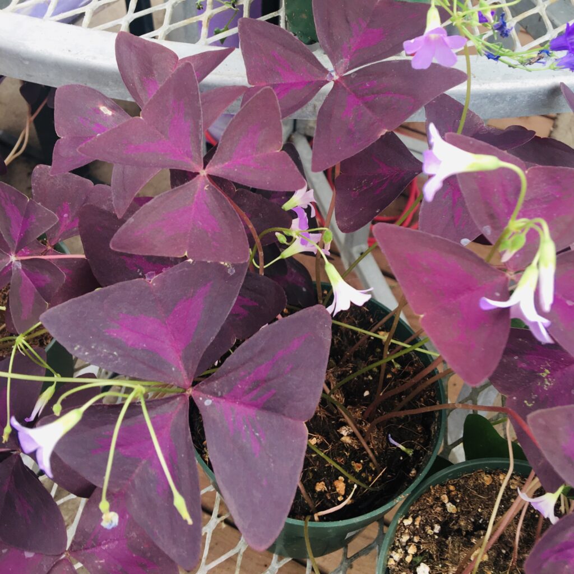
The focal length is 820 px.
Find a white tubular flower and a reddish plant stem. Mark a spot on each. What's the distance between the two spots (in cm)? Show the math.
White tubular flower: at (450, 162), depth ≈ 21.5 cm
Reddish plant stem: at (454, 406), depth ≈ 27.7 cm
Offset in the image plane ≈ 7.4 cm
Depth offset = 27.7 − 21.5 = 6.2 cm
Total distance = √(offset in the image plane² + depth offset²) = √(7.4² + 6.2²) = 9.7 cm
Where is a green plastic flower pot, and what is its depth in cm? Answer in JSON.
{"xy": [354, 525], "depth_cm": 30.1}
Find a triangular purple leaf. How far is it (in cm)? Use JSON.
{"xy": [264, 419], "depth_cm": 24.0}
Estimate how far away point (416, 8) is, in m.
0.27
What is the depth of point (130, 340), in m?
0.24
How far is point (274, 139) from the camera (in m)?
0.25
